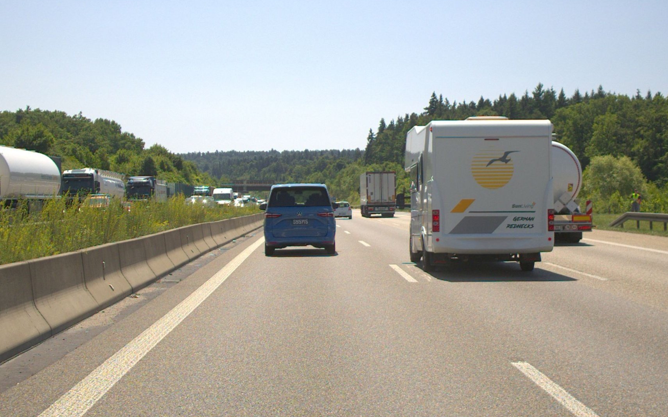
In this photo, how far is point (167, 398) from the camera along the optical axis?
999cm

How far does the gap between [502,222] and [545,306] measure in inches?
225

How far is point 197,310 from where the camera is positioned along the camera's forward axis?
17746 millimetres

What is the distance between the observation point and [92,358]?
1251 centimetres

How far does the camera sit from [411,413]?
9307 millimetres

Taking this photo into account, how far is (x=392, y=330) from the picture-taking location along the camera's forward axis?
49.3ft

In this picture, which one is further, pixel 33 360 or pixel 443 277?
pixel 443 277

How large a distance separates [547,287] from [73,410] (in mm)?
13464

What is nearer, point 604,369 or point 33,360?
point 604,369

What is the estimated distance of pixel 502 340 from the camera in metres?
13.9

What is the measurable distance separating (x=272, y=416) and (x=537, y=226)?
15269 mm

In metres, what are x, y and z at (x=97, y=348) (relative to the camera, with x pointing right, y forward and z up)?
(-2.36, 13.34, -1.39)

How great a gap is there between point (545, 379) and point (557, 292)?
993cm

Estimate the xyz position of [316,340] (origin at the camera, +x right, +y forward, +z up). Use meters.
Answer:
(-0.18, 13.99, -1.37)

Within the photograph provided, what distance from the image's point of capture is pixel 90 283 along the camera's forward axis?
17.7 m

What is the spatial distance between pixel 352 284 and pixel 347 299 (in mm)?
3576

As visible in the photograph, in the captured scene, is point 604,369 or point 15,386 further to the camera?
point 604,369

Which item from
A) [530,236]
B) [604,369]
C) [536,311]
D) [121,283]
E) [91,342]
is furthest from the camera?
[530,236]

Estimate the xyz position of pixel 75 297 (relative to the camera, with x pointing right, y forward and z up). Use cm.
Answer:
(-319, 1650, -109)

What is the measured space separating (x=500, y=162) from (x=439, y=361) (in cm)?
1205

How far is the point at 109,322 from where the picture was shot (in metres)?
16.5

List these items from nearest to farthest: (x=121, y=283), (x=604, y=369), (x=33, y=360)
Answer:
(x=604, y=369) < (x=33, y=360) < (x=121, y=283)

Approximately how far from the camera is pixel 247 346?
13.5m
